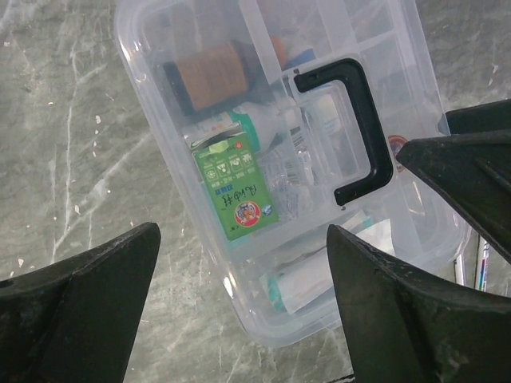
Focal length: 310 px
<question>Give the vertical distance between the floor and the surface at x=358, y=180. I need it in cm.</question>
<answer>13.2 centimeters.</answer>
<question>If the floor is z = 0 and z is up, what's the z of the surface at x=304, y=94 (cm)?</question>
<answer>13.2 centimeters.</answer>
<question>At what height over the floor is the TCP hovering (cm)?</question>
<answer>15.9 centimeters.</answer>
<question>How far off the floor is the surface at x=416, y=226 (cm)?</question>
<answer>12.7 centimeters.</answer>
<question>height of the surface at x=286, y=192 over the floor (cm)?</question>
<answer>12.7 centimeters.</answer>
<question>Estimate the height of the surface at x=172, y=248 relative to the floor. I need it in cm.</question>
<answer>0.0 centimeters.</answer>
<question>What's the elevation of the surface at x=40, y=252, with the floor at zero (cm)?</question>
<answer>0.0 centimeters.</answer>
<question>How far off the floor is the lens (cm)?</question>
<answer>30.2 centimeters.</answer>
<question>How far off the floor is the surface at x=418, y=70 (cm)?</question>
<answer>13.0 centimeters.</answer>
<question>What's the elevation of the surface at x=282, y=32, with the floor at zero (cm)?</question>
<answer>12.7 centimeters.</answer>
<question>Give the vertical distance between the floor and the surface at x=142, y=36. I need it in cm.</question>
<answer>12.9 centimeters.</answer>
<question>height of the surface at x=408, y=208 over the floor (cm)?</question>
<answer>13.0 centimeters.</answer>
